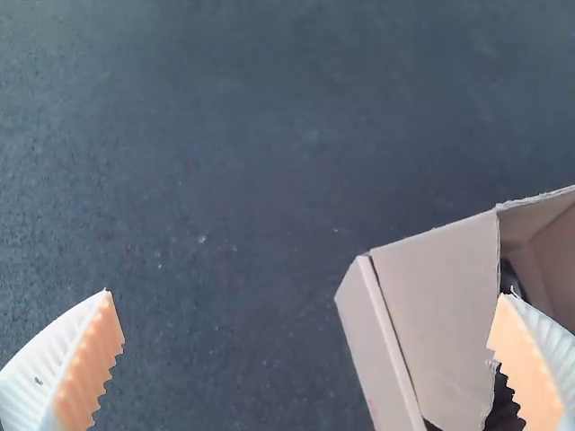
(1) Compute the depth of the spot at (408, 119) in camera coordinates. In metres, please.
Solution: 0.40 metres
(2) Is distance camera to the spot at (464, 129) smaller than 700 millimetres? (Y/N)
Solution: Y
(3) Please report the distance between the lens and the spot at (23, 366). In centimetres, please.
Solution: 9 centimetres
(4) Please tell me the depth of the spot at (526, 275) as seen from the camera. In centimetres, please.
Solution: 35 centimetres
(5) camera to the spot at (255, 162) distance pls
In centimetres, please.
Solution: 37 centimetres
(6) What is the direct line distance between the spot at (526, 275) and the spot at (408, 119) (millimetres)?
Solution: 162 millimetres
